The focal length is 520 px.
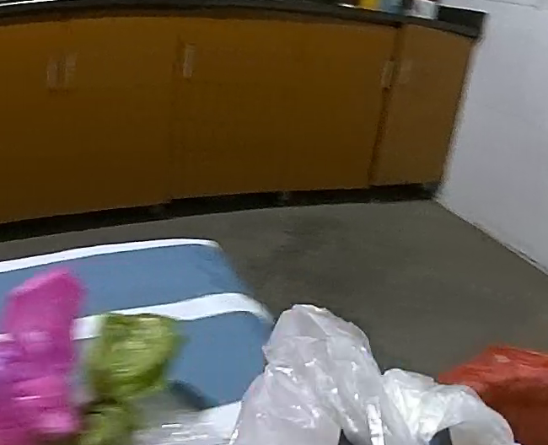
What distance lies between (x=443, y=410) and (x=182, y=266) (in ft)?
1.324

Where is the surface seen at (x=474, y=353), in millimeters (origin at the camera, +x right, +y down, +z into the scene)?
(507, 330, 1218)

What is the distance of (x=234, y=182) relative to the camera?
1.851 m

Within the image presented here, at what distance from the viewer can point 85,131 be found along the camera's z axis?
5.181 feet

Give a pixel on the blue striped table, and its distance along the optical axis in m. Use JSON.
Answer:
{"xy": [196, 271], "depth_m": 0.485}

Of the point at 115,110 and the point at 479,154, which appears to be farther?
the point at 479,154

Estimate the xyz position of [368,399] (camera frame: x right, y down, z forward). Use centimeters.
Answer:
(2.1, 4.1, 11.3)

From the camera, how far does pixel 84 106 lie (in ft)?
5.081

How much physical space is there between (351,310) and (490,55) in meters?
1.243

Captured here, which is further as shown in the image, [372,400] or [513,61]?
[513,61]

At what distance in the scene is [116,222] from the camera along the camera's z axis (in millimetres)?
1763

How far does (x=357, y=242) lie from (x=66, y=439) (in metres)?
1.595

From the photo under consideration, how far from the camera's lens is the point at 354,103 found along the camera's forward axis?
1895mm

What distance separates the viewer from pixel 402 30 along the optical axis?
1.831 m

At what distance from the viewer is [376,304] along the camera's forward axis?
55.36 inches

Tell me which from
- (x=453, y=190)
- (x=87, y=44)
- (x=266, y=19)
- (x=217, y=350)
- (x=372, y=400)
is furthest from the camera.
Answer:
(x=453, y=190)

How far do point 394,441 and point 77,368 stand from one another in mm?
226

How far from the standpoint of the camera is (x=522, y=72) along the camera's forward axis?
1.741 metres

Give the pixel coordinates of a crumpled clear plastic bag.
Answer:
[314,406]
